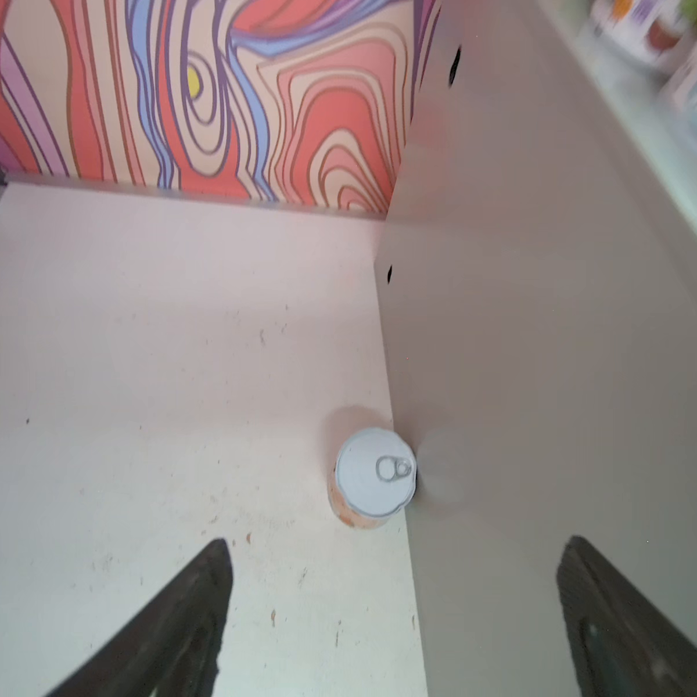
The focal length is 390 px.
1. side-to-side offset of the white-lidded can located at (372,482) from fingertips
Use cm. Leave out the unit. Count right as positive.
-1.5
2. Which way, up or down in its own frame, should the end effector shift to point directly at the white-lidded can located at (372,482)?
down
